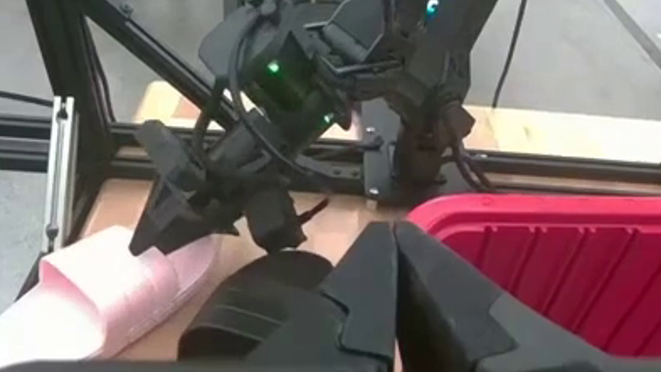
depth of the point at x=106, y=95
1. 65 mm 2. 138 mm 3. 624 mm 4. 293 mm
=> 3
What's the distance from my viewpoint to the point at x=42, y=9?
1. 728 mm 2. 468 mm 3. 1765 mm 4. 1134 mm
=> 2
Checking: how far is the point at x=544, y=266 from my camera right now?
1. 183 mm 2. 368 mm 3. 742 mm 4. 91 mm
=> 2
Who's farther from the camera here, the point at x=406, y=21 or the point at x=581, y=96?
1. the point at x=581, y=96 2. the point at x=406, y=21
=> 1
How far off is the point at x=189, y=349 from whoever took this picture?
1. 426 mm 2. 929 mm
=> 1
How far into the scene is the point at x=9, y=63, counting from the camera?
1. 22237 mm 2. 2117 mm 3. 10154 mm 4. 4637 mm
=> 2
